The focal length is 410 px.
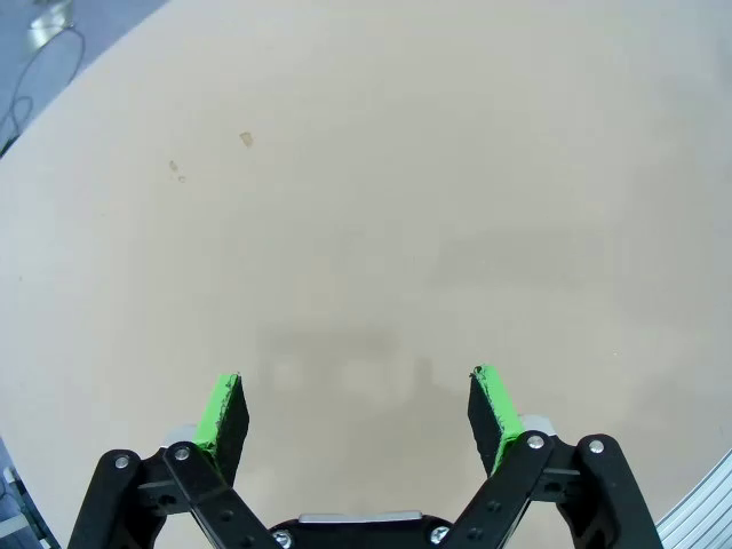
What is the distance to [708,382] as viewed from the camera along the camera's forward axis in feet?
0.730

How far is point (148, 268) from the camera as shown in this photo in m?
0.271

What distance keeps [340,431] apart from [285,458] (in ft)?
0.138

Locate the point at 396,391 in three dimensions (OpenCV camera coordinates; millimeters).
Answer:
(19, 68, 247)

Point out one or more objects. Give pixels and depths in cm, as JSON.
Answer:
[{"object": "bare beige tabletop", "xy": [378, 206], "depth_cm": 25.8}]

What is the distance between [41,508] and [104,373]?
192 mm

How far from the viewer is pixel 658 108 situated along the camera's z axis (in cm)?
24.3

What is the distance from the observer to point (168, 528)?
0.252m

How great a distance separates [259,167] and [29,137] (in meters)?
0.276

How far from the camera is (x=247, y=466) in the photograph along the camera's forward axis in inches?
9.92

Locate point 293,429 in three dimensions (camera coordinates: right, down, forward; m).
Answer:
(-0.046, 0.095, 0.251)

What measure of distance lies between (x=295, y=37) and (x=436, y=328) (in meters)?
0.236

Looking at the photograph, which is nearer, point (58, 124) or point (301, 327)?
point (301, 327)

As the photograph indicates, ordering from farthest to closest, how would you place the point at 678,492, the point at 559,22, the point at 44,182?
the point at 44,182
the point at 559,22
the point at 678,492

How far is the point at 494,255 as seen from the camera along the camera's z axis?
24.8 centimetres

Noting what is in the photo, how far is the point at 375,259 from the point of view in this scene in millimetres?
255

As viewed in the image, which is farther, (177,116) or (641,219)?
(177,116)

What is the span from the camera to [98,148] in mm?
286
